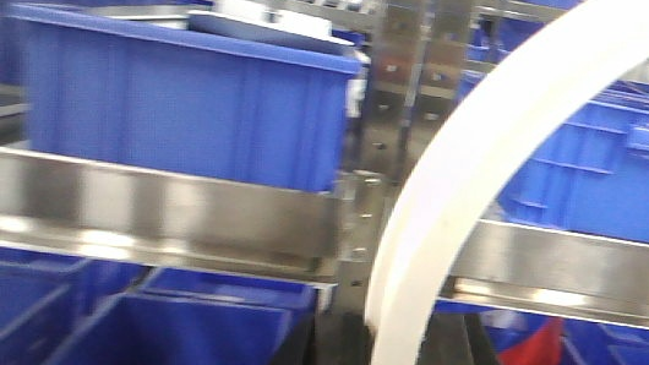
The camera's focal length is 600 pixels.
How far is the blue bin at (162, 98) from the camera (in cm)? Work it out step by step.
Actual size ≈ 33.6 cm
Edge pixels: (27, 76), (343, 128)
Apparent size = √((343 - 27)² + (128 - 76)²) = 320 px
Distance = focal length · actual size / apparent size = 600 · 33.6 / 320 = 63.0 cm
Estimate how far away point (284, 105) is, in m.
0.65
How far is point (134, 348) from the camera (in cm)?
106.8
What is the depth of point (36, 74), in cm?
64.3
